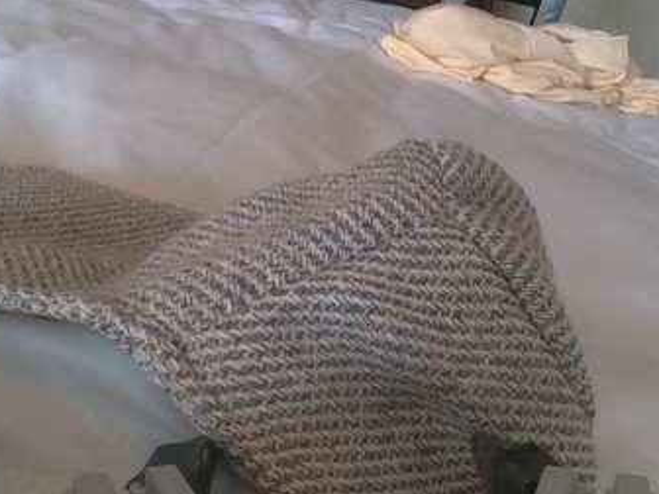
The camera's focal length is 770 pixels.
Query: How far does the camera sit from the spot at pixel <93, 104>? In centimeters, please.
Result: 56.4 cm
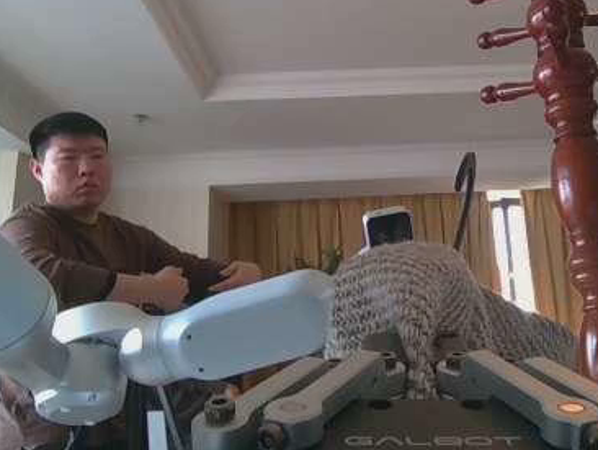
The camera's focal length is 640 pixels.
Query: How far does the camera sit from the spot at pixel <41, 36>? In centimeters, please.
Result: 328.5 cm
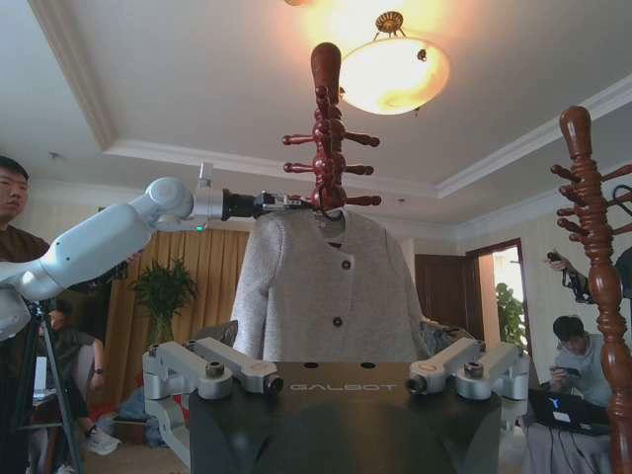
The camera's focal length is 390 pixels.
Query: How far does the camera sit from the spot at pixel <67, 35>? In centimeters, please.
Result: 224.5 cm
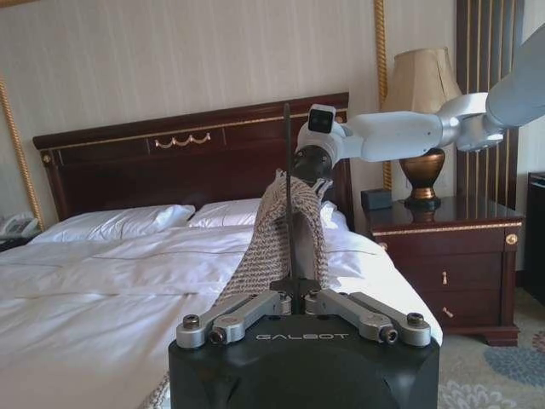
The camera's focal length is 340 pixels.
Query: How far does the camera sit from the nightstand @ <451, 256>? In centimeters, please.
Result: 143.9 cm
